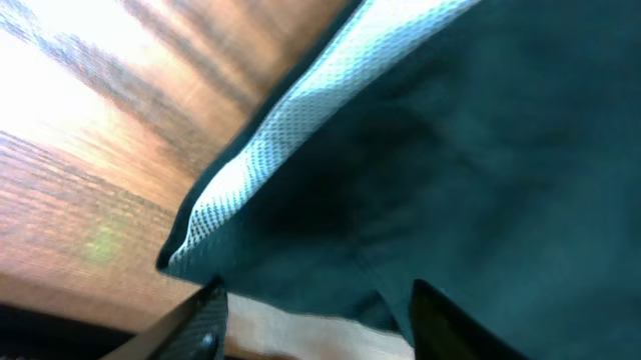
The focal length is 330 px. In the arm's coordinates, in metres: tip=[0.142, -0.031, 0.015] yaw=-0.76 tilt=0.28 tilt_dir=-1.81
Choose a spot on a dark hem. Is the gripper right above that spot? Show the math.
Dark hem: pixel (222, 262)
Where the gripper would land: (307, 225)
Gap right in the picture ≈ -0.032 m
Gap up in the picture ≈ -0.014 m
Picture right, in the arm's axes = (cos(yaw), sin(yaw)) = (cos(-0.76), sin(-0.76)) = (0.725, -0.689)
Picture up, in the arm's axes = (-sin(yaw), cos(yaw)) = (0.689, 0.725)
Move = gap right × picture right + gap up × picture up = -0.032 × (0.725, -0.689) + (-0.014) × (0.689, 0.725) = (-0.033, 0.012) m
New position = tip + move = (0.142, -0.031) + (-0.033, 0.012) = (0.109, -0.019) m
Distance to move = √((-0.033)² + 0.012²) = 0.035 m
Lined up (within 0.02 m)? 0.035 ≥ 0.02, so no
